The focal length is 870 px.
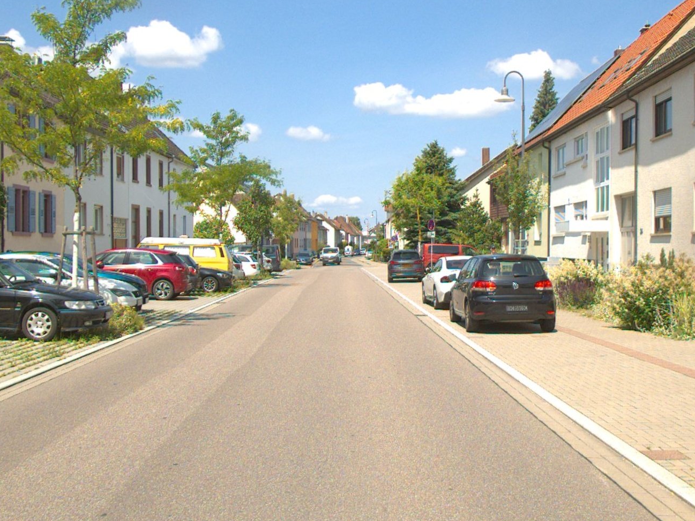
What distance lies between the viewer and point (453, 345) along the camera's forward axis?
1469cm

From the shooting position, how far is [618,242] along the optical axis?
31.9 m

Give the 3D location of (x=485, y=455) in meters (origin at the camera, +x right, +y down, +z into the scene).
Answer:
(1.07, 1.44, 6.69)

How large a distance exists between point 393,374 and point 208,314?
12.2m

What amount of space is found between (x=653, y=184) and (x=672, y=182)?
165 centimetres

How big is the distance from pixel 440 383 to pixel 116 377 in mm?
4064

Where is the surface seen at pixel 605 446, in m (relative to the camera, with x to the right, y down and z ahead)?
(2.09, 1.45, 7.01)

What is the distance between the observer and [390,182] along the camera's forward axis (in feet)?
166

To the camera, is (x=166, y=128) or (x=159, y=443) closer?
(x=159, y=443)

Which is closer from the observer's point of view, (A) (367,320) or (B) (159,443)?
(B) (159,443)

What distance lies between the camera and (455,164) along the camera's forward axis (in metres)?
79.4

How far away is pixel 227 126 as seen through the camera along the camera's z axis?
38649 mm

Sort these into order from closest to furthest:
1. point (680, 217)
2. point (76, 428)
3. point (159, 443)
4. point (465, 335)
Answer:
point (159, 443)
point (76, 428)
point (465, 335)
point (680, 217)

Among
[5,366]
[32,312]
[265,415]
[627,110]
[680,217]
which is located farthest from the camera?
[627,110]

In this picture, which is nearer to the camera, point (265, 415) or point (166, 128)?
point (265, 415)

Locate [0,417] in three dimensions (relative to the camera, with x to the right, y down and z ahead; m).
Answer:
(-3.37, 1.46, 8.48)

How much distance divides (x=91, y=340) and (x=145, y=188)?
37798 mm

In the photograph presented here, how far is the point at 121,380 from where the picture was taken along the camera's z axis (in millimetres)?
10727

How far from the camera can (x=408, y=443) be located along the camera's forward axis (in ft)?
23.1

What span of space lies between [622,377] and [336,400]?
3783 millimetres

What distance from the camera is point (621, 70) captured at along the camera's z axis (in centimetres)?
3517

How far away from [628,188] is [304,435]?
2525 centimetres

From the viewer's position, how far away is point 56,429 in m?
7.71
